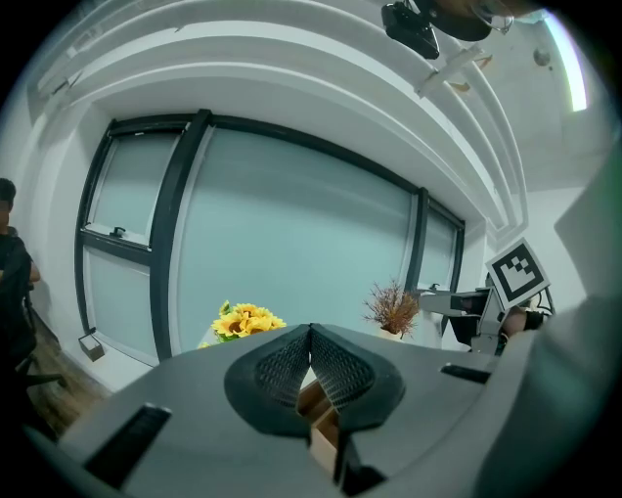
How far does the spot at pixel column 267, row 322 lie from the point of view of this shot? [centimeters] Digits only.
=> 29.6
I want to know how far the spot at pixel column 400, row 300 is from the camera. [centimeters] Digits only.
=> 48.3
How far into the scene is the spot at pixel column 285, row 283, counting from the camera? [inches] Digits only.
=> 32.7
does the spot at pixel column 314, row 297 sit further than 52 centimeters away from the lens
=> yes
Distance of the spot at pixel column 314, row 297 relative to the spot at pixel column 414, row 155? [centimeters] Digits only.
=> 107.5
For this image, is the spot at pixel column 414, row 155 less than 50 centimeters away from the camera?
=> no
